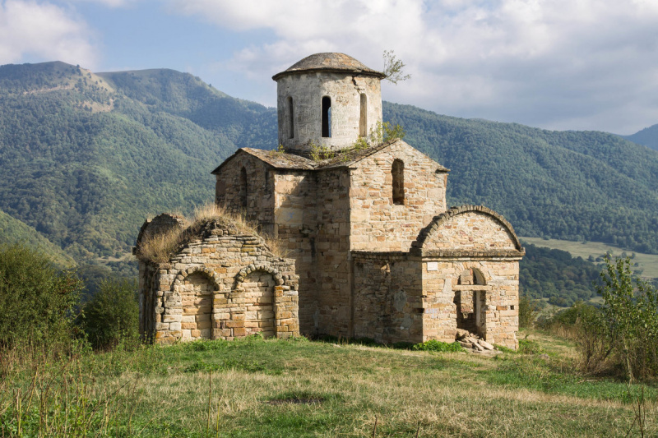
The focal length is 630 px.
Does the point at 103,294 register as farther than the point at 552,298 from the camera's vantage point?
No

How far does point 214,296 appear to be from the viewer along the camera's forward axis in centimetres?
1402

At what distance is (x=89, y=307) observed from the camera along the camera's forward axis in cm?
2791

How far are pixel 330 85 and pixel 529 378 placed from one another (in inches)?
435

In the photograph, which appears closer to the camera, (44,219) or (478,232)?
(478,232)

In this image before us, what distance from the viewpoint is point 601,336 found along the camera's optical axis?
12773 millimetres

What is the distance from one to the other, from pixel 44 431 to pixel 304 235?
11.8m

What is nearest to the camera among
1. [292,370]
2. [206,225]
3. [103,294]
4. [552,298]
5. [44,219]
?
[292,370]

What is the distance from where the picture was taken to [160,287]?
13398mm

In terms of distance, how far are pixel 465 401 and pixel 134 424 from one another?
4112mm

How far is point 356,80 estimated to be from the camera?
19141 mm

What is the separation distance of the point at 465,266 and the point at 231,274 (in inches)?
222

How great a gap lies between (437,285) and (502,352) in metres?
2.34

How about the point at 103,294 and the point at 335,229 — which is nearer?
the point at 335,229

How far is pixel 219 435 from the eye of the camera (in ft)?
21.4

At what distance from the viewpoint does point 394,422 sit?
22.9 feet

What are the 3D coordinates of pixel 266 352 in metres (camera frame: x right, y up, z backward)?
(-1.24, -2.63, -12.43)

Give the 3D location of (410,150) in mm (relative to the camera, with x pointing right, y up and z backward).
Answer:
(2230, 1860, -17188)

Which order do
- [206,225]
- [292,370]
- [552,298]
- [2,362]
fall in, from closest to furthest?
[2,362] < [292,370] < [206,225] < [552,298]

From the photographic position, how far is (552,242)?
260ft

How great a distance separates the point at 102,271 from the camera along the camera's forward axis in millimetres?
52344

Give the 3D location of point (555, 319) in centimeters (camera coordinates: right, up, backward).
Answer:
(937, -415, -2608)

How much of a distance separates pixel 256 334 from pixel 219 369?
3640mm
